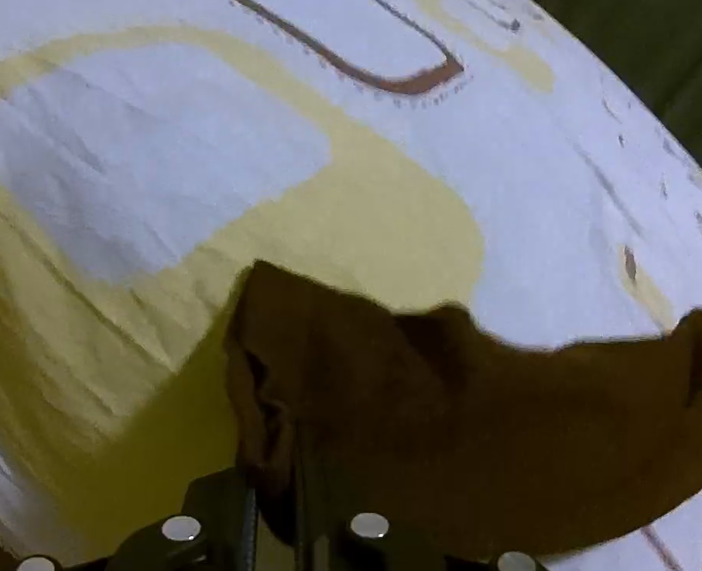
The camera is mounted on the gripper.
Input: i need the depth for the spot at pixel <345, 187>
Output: 7.6 in
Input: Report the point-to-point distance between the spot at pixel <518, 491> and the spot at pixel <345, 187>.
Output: 5.2 in
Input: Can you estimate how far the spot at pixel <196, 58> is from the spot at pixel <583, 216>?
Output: 11.1 in
